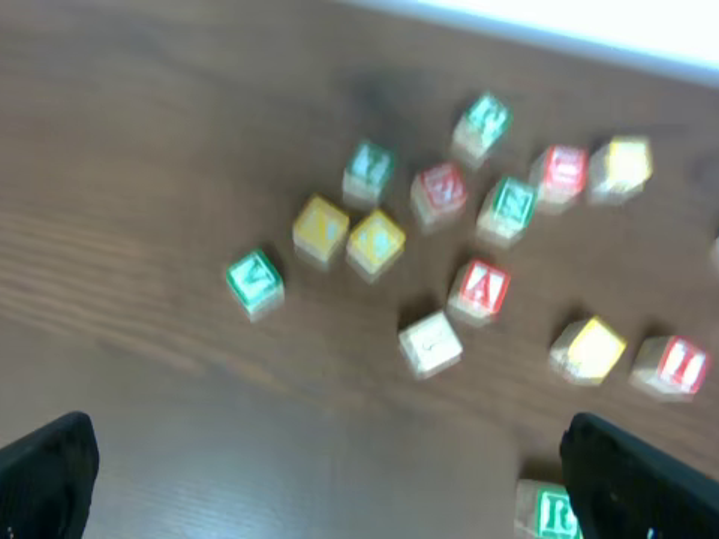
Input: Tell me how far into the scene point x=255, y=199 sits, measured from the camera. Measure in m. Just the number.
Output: 0.371
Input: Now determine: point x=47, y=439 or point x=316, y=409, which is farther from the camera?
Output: point x=316, y=409
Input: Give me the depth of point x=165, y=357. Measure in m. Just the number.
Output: 0.332
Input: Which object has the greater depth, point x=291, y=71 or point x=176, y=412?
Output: point x=291, y=71
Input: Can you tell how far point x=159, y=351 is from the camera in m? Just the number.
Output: 0.333
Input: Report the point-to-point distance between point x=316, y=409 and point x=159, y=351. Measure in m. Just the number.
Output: 0.118
